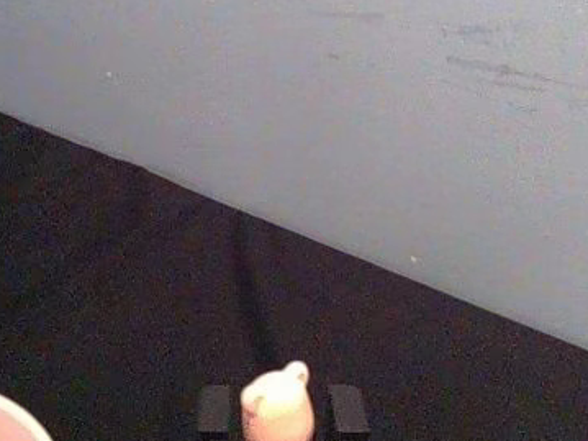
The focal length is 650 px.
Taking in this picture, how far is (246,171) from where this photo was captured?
51.0 cm

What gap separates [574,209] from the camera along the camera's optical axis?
402 millimetres

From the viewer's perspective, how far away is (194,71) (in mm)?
494

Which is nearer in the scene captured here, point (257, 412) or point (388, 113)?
point (257, 412)

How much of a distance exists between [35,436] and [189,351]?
0.506 ft

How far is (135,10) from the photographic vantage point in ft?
1.628

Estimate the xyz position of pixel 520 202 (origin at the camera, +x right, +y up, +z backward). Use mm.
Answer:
(142, 12, -417)

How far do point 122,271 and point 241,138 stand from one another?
139 millimetres

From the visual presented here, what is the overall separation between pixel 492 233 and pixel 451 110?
0.284 ft

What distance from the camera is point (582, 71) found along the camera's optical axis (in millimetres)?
366

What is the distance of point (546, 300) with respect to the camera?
43.6 cm

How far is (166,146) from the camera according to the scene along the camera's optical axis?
0.541 m

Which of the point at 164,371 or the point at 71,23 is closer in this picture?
the point at 164,371

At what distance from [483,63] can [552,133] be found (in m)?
0.058

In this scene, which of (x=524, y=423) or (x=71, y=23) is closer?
(x=524, y=423)

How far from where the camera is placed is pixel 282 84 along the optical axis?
46.2 centimetres

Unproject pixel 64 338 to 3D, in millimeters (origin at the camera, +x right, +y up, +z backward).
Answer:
(-140, -72, -387)

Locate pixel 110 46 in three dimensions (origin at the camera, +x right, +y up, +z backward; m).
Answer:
(-0.153, 0.145, -0.524)

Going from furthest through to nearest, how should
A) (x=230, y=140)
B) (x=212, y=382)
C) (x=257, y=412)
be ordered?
(x=230, y=140), (x=212, y=382), (x=257, y=412)

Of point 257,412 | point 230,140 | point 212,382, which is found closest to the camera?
point 257,412

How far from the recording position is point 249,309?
1.384 ft

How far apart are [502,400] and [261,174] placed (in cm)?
23.6

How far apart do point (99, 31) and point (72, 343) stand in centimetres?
27.1
